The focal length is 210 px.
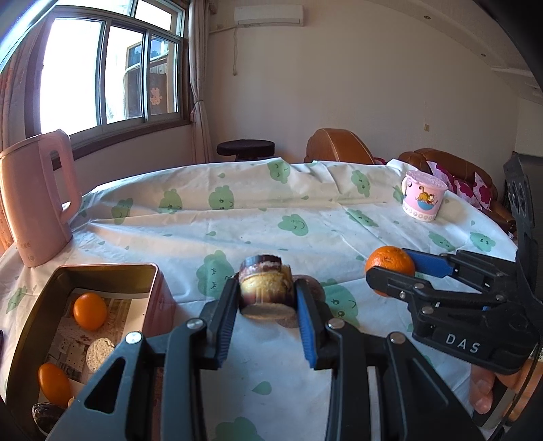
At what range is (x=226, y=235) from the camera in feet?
0.941

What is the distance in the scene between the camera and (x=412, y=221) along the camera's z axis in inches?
13.29

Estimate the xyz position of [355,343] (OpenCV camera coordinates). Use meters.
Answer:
(0.032, 0.040, 0.062)

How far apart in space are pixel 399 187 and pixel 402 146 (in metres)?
2.400

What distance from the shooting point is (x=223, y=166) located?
14.81 inches

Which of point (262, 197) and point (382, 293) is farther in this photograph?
point (262, 197)

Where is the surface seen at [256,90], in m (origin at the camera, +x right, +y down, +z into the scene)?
(-0.109, -1.634, 1.993)

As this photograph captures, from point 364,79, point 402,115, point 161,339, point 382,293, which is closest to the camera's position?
point 161,339

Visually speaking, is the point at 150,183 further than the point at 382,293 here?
Yes

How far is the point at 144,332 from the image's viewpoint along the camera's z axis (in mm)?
109

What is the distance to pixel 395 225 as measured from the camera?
32.0 centimetres

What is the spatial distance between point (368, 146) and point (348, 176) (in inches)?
90.01

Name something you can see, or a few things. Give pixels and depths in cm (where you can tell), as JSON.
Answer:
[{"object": "pink kettle", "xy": [36, 197]}, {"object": "pink lidded cartoon cup", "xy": [423, 200], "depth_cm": 32.4}, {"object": "pink tin box", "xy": [154, 271], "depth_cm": 16.7}]

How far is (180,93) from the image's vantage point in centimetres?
169.2

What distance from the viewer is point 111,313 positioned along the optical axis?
15.8 centimetres

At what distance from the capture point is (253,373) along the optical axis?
5.16 inches

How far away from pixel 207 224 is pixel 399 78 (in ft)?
9.414

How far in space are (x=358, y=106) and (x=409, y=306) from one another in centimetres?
258.5
